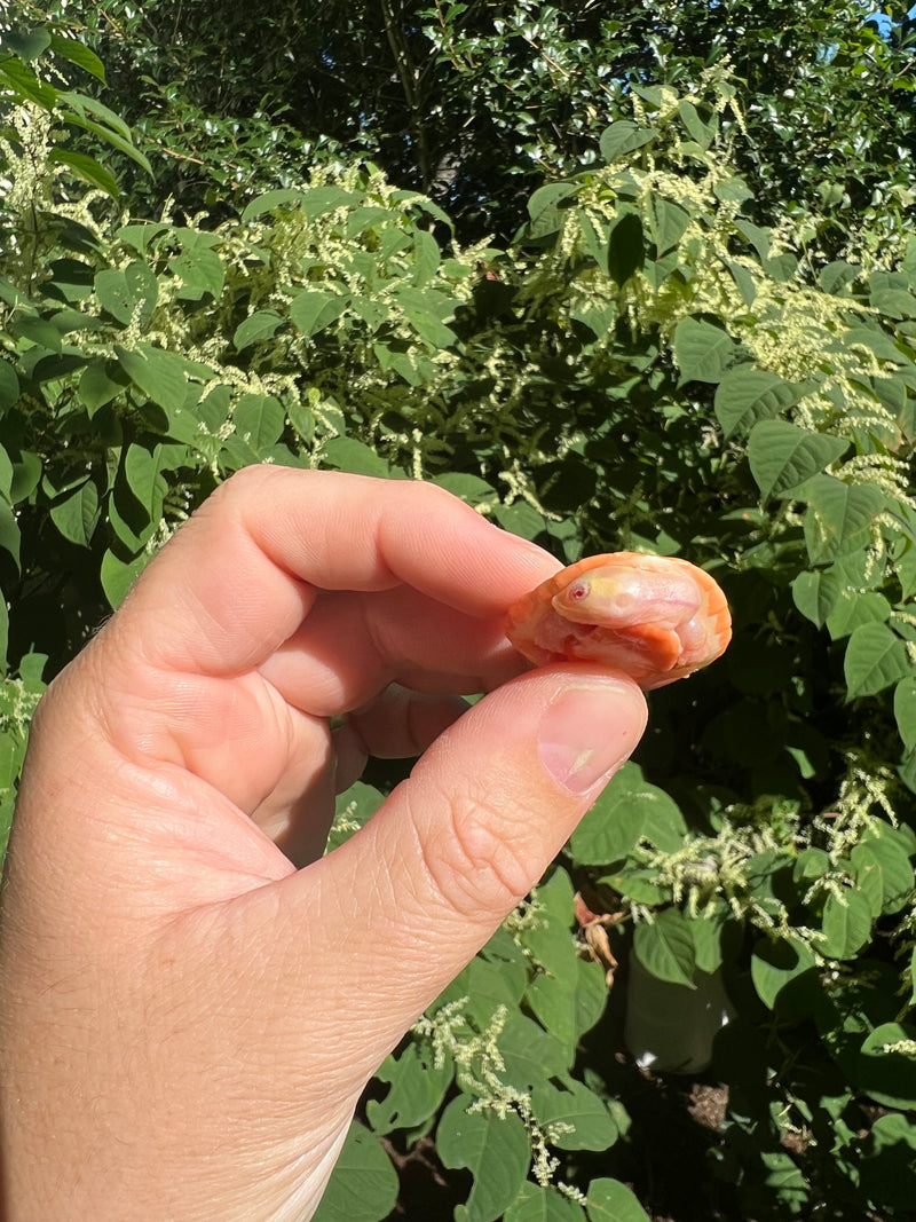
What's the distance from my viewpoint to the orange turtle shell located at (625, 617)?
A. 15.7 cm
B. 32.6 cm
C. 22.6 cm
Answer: A
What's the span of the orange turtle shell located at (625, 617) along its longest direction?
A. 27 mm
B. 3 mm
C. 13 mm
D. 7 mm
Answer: A
